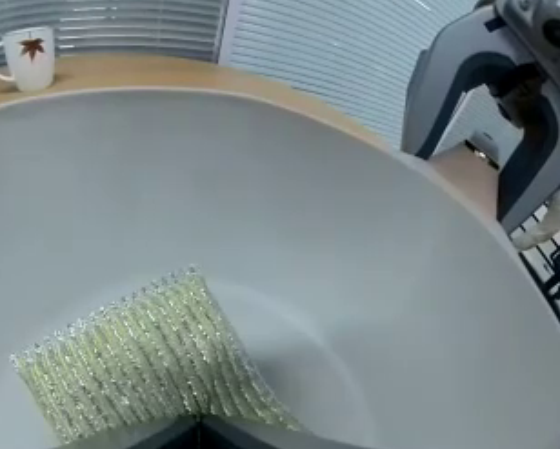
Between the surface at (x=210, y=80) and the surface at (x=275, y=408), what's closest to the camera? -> The surface at (x=275, y=408)
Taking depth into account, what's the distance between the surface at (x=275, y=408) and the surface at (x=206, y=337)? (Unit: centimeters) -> 4.9 centimetres
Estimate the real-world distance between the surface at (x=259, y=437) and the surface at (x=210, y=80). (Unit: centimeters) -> 56.8 centimetres
